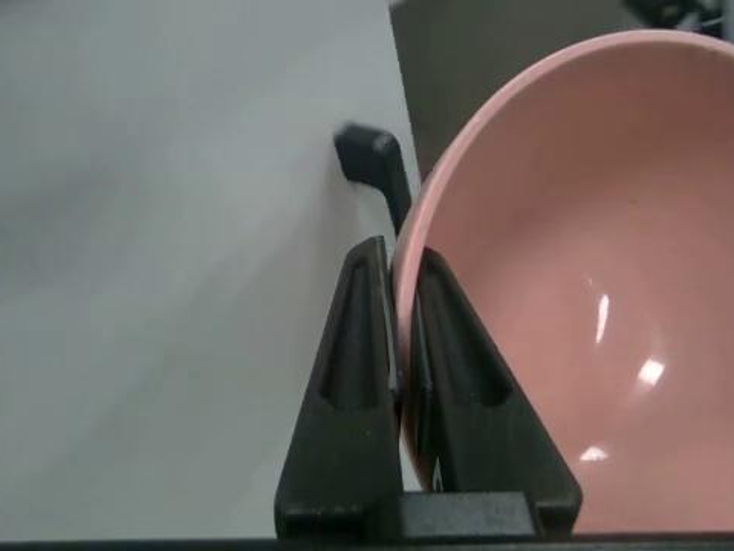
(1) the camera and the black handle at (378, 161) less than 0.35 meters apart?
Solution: Yes.
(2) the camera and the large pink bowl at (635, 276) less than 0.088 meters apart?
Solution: No.
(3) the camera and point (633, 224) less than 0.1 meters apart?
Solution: No.
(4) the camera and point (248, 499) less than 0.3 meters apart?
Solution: Yes.
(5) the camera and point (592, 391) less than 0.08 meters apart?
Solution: No.
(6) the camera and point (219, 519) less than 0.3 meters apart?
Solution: Yes.
